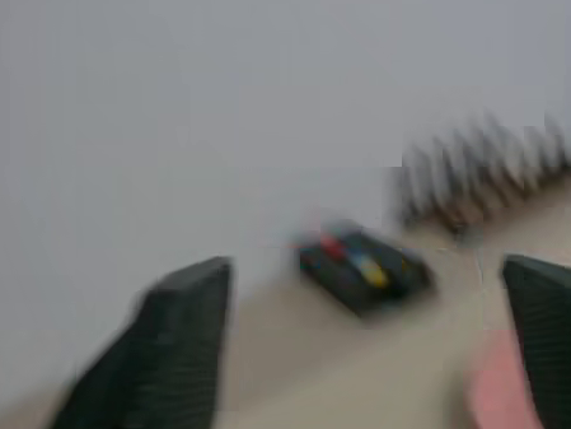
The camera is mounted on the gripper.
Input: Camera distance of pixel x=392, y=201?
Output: 66.3 centimetres
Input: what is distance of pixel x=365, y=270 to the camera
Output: 50.1 centimetres
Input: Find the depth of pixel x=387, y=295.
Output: 47.4 centimetres
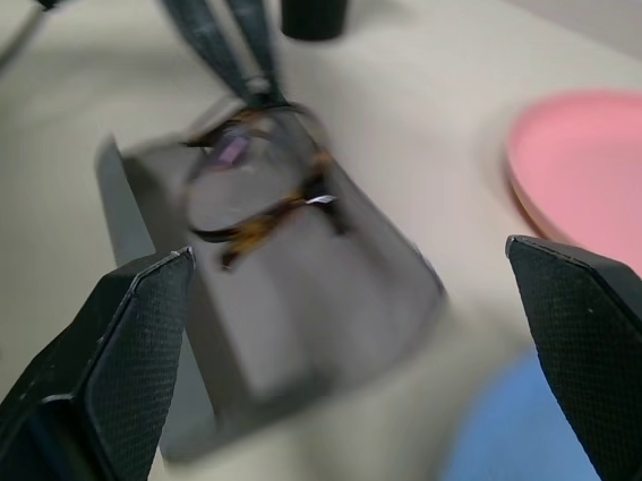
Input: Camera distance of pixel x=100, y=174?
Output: 21.0 centimetres
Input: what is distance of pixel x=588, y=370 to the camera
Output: 7.5 centimetres
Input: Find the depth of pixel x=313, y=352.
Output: 17.6 centimetres
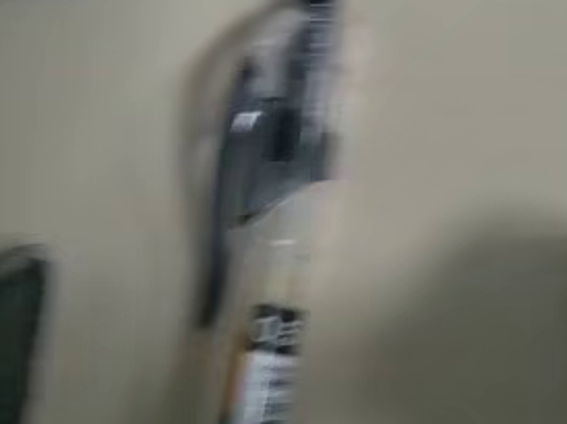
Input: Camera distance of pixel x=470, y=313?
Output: 10.3 centimetres
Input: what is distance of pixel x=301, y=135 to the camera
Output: 10.4 centimetres
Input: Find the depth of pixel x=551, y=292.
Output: 10.2 centimetres
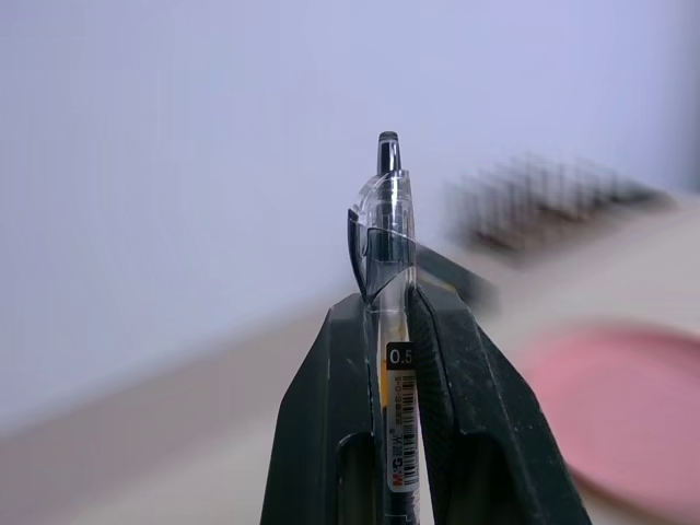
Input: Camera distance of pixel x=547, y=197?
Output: 72.8 centimetres
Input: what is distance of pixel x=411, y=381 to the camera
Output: 9.0 centimetres
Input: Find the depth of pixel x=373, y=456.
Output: 6.0 centimetres
